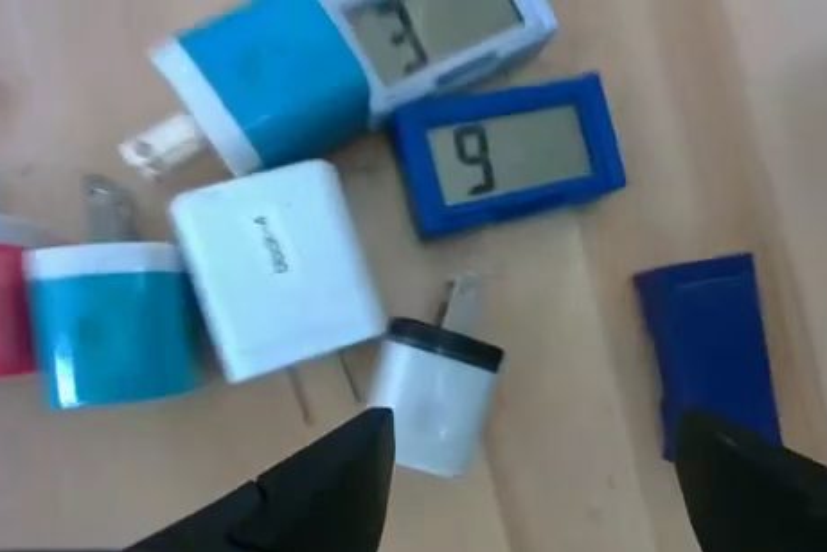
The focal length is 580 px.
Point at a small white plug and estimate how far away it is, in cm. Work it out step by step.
Position in the image: (435, 389)
Opposite edges: (380, 356), (492, 387)
Span in pixels = √((492 − 380)² + (387 − 356)²) = 116 px
Real span ≈ 2.8 cm
Depth = focal length × real span / span in pixels = 580 × 2.8 / 116 = 14.0 cm
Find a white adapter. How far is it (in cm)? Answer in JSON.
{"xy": [274, 270], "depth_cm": 13.0}
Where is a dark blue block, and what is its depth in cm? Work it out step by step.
Position in the image: (716, 342)
Opposite edges: (657, 364), (764, 347)
Span in pixels = √((764 − 657)² + (364 − 347)²) = 108 px
Real span ≈ 3.3 cm
Depth = focal length × real span / span in pixels = 580 × 3.3 / 108 = 17.7 cm
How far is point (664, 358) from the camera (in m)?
0.18
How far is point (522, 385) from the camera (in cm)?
17.2
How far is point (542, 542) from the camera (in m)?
0.17
